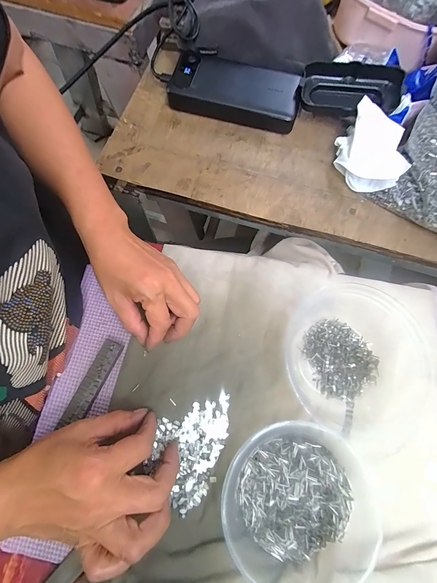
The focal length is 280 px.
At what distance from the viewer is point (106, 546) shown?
0.19 metres

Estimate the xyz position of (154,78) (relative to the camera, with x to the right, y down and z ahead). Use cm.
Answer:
(-8.3, -27.5, 36.6)

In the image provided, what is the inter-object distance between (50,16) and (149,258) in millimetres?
535

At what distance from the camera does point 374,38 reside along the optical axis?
348 millimetres

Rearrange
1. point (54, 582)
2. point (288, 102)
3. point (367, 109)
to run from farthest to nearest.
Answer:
point (288, 102)
point (367, 109)
point (54, 582)

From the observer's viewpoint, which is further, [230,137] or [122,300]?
[230,137]

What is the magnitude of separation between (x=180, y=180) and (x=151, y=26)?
1.351 feet

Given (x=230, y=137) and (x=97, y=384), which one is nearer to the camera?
(x=97, y=384)

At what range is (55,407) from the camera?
0.28 m

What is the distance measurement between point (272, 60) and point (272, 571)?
524 mm

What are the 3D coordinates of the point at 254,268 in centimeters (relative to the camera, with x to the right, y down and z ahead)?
(4.2, -2.7, 32.9)

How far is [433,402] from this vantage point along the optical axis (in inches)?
11.62

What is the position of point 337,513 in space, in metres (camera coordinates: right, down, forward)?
(0.099, 0.186, 0.237)

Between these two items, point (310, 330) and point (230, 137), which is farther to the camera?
point (230, 137)

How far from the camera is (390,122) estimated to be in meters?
0.30

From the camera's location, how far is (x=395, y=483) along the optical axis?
27.0 cm

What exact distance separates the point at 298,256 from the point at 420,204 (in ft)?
0.44

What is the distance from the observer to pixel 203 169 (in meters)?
0.33

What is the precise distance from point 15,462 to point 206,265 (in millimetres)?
239

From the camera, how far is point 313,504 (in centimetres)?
23.8

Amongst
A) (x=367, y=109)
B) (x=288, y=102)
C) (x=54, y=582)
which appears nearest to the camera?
(x=54, y=582)

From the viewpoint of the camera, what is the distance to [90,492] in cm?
19.2

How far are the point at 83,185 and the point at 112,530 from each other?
27.7 centimetres
